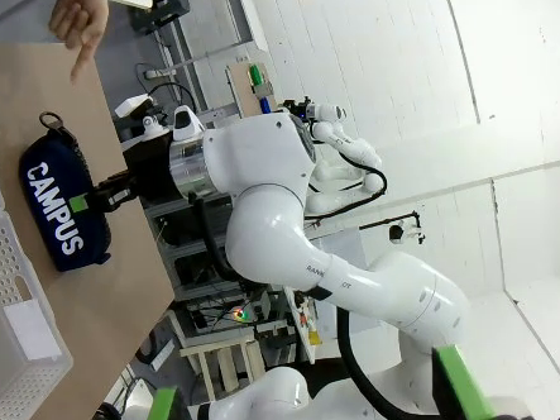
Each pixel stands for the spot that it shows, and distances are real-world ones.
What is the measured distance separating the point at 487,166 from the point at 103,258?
13.516ft

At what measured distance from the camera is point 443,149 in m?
4.120

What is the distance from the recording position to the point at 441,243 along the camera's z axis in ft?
14.478

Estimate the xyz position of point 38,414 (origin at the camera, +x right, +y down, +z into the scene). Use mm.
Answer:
(-328, 267, 515)

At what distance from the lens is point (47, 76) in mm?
728

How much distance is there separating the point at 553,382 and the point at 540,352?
0.420m

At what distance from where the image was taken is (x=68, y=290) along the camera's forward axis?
2.188 ft

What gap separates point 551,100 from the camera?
147.41 inches

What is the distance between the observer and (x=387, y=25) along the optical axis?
12.627ft

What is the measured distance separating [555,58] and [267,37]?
271.0cm

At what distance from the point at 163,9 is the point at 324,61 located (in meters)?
1.531

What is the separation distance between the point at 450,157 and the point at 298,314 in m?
2.460

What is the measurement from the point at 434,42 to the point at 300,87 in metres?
1.304

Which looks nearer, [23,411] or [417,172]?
[23,411]

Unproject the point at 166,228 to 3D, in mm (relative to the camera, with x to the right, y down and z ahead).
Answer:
(-657, 100, 2601)

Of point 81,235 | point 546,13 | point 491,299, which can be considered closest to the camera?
point 81,235

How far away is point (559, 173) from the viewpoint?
3944 mm

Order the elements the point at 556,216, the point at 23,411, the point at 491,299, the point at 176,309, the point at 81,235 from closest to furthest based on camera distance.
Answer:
the point at 23,411
the point at 81,235
the point at 176,309
the point at 556,216
the point at 491,299

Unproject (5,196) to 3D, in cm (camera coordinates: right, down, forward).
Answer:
(-39.0, -2.5, 57.4)

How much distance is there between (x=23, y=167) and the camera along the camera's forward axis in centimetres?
60.5

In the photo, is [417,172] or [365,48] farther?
[417,172]

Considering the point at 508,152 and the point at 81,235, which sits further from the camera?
the point at 508,152

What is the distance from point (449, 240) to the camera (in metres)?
4.388
